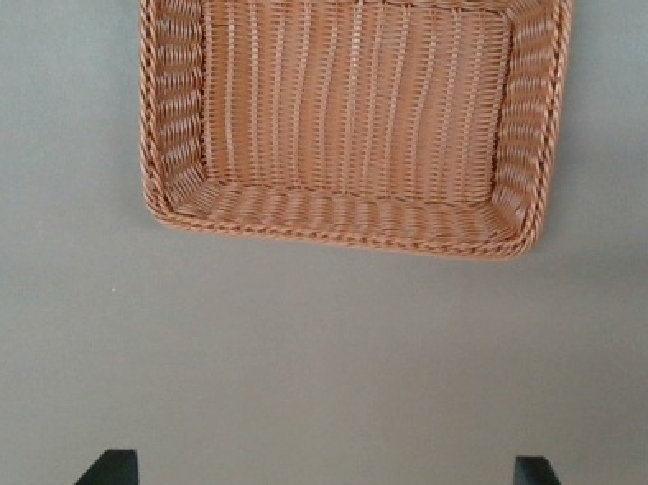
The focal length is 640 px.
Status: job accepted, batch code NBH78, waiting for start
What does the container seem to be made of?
It seems to be made of woven wicker or a wicker-like plastic.

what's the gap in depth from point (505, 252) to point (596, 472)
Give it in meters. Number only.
0.103

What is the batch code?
NBH78

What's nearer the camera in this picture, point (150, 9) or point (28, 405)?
point (150, 9)

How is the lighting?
Soft and somewhat dim

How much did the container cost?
Can't tell from the photo

